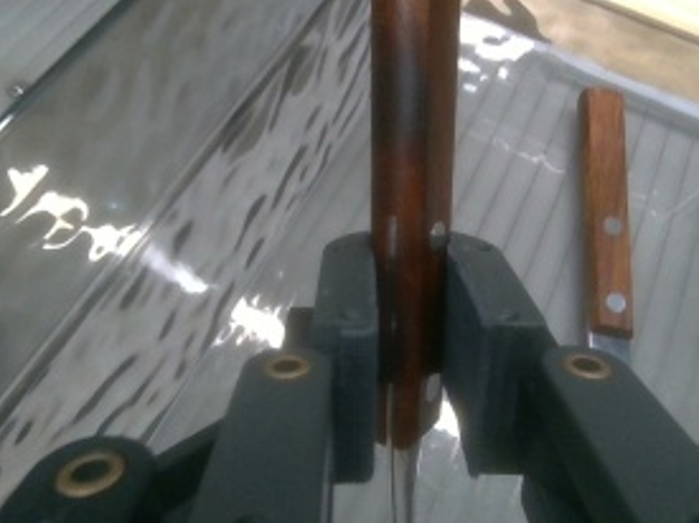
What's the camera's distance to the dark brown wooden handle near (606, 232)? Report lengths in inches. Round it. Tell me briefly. The dark brown wooden handle near (606, 232) has a depth from the camera of 7 inches.
